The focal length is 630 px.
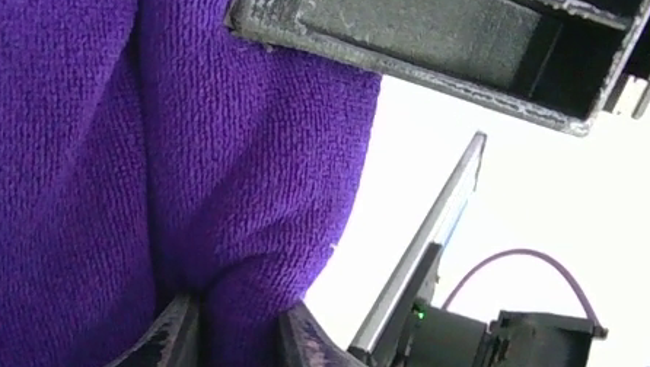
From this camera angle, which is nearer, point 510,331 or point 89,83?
point 89,83

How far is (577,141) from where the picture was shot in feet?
2.398

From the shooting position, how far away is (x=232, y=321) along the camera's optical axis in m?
0.125

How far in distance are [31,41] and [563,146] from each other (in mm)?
709

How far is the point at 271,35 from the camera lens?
0.121 metres

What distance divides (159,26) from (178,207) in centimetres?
3.7

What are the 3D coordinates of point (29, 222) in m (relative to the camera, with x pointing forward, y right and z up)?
(0.109, -0.054, -0.007)

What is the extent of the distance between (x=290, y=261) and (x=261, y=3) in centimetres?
5.1

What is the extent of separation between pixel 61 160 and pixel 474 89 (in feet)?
0.274

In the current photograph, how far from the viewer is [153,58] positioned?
122 mm

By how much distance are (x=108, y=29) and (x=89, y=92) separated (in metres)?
0.012

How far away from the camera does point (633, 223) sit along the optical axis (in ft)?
2.427

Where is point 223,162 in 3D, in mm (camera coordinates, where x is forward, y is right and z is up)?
(128, -21, 4)

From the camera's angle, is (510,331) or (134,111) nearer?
(134,111)

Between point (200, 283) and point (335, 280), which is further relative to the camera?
point (335, 280)

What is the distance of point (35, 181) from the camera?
0.355ft

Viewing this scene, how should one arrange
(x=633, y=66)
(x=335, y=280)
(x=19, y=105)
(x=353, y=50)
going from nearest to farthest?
(x=19, y=105) < (x=353, y=50) < (x=633, y=66) < (x=335, y=280)

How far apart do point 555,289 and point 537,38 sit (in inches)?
27.55

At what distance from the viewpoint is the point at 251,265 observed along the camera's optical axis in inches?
5.04

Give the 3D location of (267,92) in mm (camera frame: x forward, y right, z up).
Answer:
(128, -12, 18)

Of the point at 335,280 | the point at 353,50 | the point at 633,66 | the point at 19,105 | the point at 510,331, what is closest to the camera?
the point at 19,105

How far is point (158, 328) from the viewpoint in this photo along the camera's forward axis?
0.107 m

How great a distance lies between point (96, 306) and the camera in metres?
0.125
